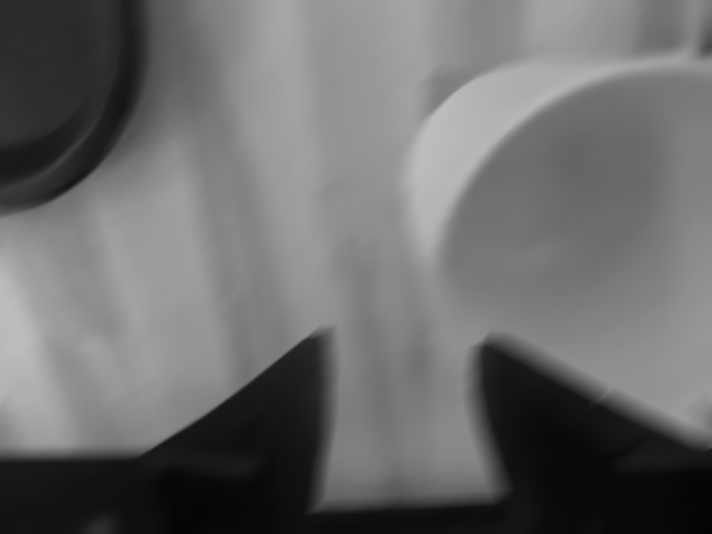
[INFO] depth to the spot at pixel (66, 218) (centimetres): 20
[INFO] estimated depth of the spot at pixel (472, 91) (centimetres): 18
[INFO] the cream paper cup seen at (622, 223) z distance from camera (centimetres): 20
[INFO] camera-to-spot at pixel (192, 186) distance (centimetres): 20
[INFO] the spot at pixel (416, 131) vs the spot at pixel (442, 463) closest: spot at pixel (416, 131)
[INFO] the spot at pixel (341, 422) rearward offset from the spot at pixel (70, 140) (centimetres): 8
